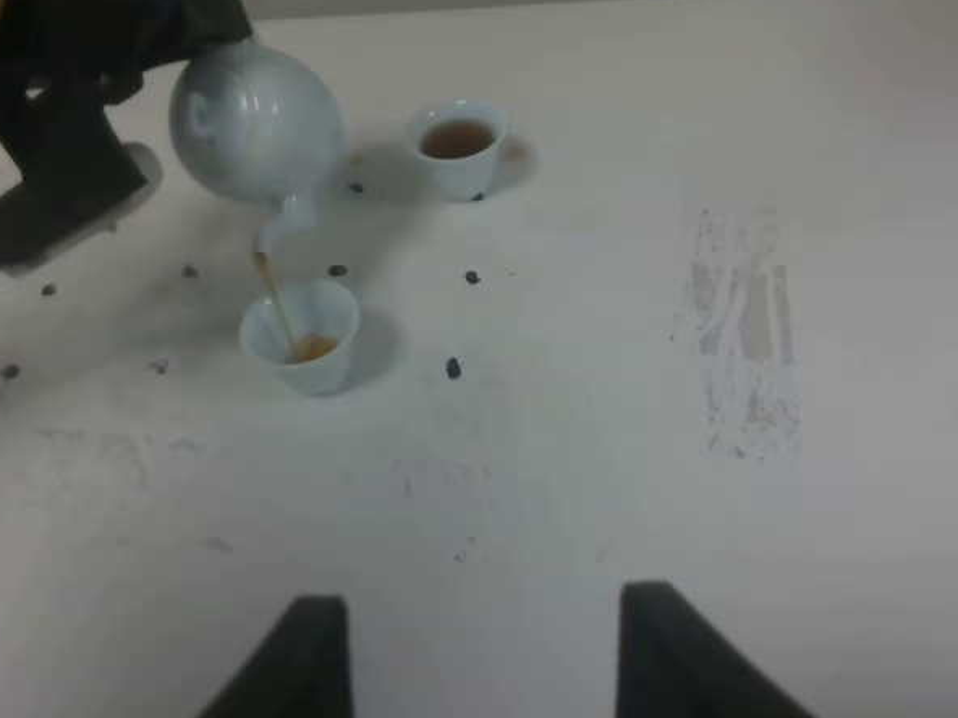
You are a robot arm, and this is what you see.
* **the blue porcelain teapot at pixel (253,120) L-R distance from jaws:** left 8 centimetres
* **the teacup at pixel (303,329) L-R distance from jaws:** left 7 centimetres
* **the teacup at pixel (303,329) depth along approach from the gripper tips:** 37 centimetres
